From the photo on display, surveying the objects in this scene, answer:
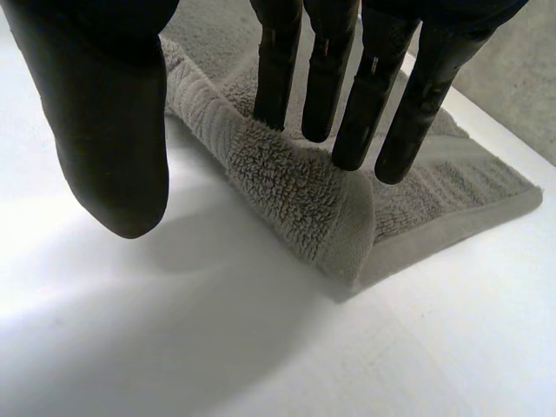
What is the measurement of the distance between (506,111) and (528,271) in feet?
1.232

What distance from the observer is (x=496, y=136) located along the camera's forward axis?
51.9 cm

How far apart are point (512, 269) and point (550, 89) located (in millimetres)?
388

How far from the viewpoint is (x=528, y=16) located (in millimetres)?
521

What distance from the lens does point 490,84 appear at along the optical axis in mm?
575

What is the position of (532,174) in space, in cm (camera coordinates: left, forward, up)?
(-36.4, 47.7, 4.4)

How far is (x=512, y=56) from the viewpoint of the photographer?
544mm

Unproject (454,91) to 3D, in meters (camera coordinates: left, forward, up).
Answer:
(-0.316, 0.597, 0.200)

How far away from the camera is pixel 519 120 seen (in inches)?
21.85

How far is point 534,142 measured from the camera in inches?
21.49

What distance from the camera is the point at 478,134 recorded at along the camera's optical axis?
0.496m

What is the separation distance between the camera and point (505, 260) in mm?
302

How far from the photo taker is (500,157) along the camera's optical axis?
1.549 ft

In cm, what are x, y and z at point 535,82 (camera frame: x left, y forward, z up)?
(-40.8, 53.1, 19.2)
